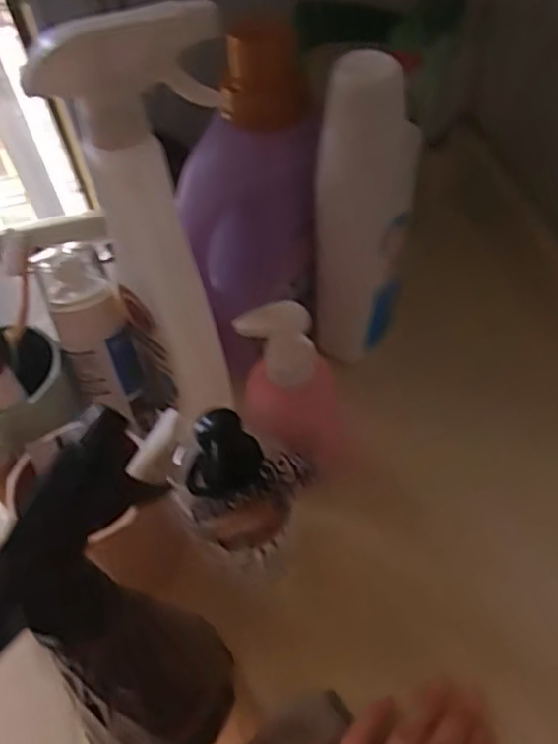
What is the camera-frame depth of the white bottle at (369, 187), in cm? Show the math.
Edge pixels: (383, 52), (339, 361)
Physical size across the line of sight: about 21.5 cm
Size in the image = sqrt((383 - 339)^2 + (361 - 52)^2) = 312 px
Focal length: about 640 px
Distance = focal length * physical size / size in the image = 640 * 21.5 / 312 = 44.1 cm
